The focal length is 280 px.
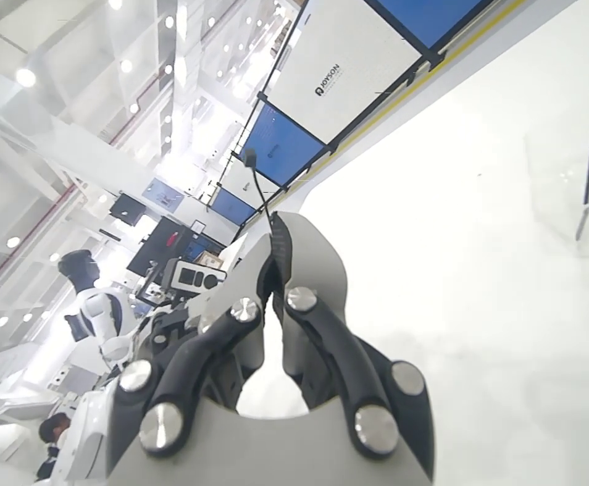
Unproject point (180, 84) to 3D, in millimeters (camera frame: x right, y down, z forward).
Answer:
(-2148, -2980, 5022)

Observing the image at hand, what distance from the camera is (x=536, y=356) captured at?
176mm

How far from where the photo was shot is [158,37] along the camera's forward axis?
4391 millimetres

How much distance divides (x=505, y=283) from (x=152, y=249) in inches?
134.20

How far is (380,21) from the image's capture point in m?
1.587

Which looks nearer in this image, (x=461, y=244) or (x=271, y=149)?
(x=461, y=244)

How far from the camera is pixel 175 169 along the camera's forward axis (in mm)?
5506

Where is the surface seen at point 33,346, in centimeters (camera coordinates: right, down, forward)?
(-460.6, 181.0, 486.8)

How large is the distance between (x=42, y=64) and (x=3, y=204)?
207.3cm

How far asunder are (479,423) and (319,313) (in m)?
0.178

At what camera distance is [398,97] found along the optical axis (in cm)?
200.2

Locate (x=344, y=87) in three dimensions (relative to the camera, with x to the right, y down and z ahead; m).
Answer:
(0.378, -1.179, 2.030)

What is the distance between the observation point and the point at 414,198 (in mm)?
365

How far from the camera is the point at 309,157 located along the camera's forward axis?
284.0cm

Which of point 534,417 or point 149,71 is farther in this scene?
point 149,71

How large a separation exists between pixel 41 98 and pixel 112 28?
1.350 meters

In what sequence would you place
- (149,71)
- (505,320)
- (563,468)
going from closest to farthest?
(563,468)
(505,320)
(149,71)

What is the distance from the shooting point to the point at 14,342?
4.848 metres

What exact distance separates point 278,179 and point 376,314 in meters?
3.251

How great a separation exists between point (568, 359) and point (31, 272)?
21.294ft

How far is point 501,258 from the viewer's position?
0.227 meters

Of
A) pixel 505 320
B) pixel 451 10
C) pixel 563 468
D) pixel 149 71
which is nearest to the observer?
pixel 563 468

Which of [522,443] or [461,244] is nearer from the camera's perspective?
[522,443]
